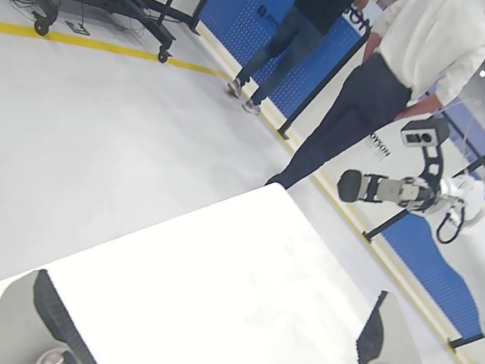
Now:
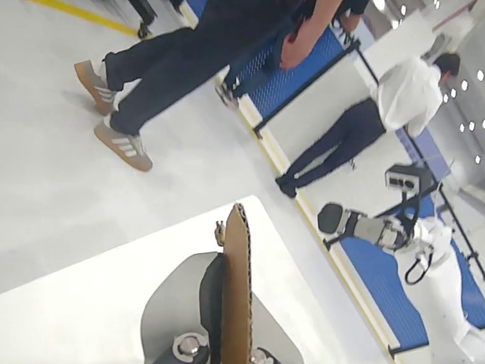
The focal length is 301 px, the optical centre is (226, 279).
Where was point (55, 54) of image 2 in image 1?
[87, 85]
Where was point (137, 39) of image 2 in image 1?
[159, 62]
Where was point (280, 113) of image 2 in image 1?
[303, 110]
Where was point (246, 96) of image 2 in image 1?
[267, 100]
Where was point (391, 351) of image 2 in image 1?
[451, 344]
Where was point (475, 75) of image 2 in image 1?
out of view
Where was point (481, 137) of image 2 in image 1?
out of view
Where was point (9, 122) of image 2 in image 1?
[51, 149]
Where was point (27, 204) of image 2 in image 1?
[72, 219]
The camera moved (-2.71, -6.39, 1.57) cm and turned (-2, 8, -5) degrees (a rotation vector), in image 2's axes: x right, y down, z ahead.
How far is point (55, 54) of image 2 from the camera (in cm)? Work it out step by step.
In image 1: (87, 85)
Lens distortion: too large to triangulate
Estimated depth: about 140.0 cm
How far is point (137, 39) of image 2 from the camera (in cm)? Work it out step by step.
In image 1: (159, 62)
Lens distortion: too large to triangulate
Estimated depth: about 210.6 cm
